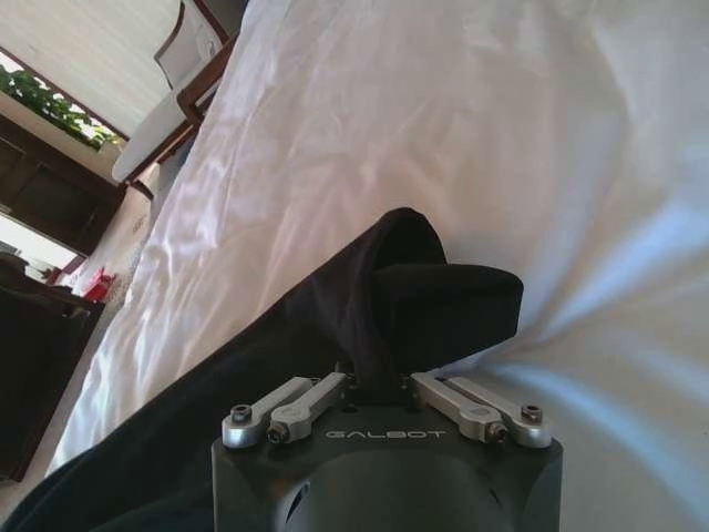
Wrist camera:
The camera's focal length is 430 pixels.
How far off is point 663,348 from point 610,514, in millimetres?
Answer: 65 mm
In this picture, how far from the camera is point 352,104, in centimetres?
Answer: 45.8 cm
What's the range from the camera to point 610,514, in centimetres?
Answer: 15.3 cm
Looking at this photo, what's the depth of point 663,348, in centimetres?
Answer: 16.8 cm
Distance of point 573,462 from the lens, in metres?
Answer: 0.169 m
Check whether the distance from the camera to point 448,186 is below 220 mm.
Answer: no
